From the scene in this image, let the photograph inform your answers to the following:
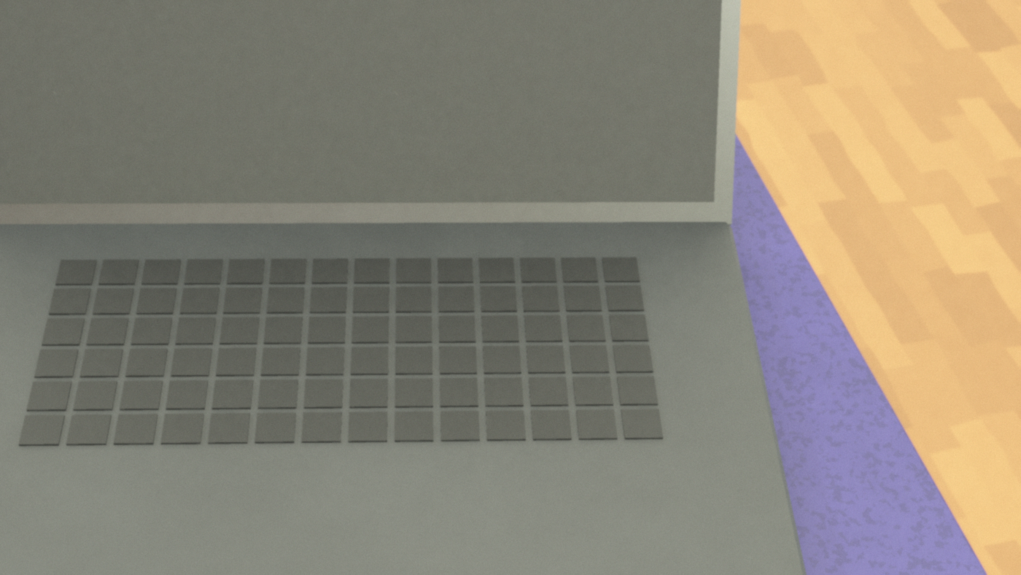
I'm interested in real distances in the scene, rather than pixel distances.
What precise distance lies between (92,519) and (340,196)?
20.3cm

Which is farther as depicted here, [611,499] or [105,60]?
[105,60]

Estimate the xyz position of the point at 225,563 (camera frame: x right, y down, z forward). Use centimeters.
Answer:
(-10.9, 10.5, 62.8)

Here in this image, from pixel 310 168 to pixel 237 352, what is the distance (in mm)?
104

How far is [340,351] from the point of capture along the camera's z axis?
710 millimetres

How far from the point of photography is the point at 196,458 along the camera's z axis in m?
0.665

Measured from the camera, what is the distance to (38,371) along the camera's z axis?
696 millimetres

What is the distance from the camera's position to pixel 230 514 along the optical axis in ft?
2.115

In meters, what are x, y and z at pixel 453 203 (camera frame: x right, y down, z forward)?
(-0.027, -0.039, 0.774)

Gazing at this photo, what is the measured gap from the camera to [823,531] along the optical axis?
664mm

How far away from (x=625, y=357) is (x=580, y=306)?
0.120 feet

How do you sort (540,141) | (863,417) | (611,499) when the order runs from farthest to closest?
(540,141), (863,417), (611,499)

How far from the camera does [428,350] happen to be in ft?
2.338

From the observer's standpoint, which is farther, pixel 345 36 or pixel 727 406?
pixel 345 36

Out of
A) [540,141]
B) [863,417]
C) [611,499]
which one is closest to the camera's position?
[611,499]

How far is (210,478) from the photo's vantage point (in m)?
0.658

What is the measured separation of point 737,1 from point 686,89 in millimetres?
46

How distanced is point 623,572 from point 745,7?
1.997 metres

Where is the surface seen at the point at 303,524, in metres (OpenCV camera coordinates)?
(-0.081, 0.093, 0.643)

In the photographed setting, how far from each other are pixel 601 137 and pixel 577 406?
14.3cm

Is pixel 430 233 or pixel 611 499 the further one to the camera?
pixel 430 233

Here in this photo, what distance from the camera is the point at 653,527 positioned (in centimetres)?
64.7

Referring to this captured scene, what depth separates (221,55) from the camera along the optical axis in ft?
2.463
